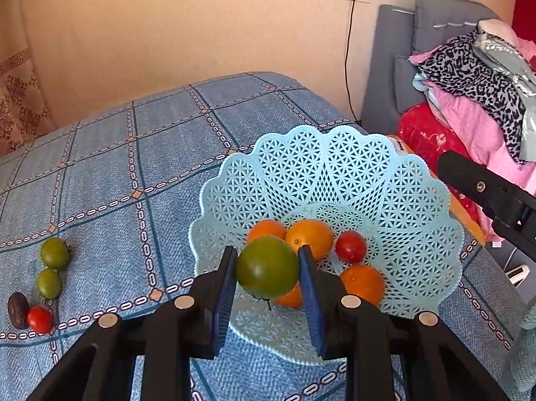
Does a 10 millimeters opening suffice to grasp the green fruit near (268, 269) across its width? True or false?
false

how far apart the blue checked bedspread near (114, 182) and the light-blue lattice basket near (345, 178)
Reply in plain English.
Best guess: 278 millimeters.

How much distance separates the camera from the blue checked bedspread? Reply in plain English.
289 millimeters, roughly.

